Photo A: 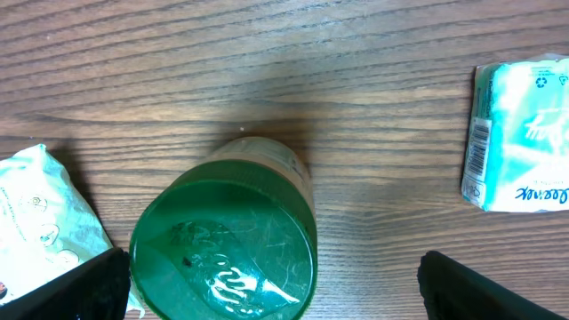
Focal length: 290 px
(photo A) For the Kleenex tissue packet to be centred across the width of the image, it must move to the left.
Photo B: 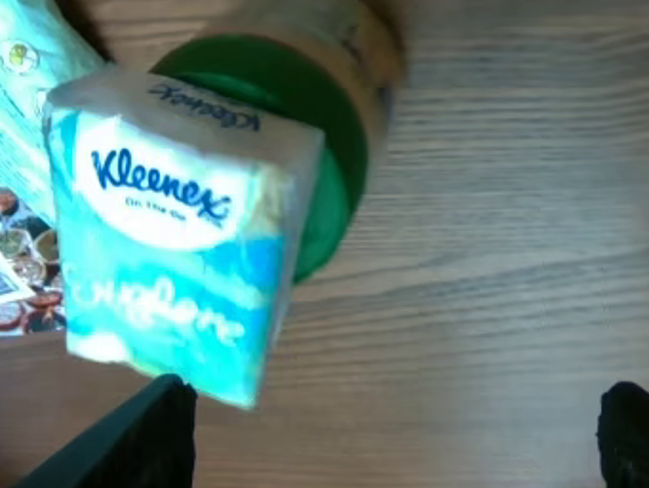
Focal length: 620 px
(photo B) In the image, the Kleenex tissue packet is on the left.
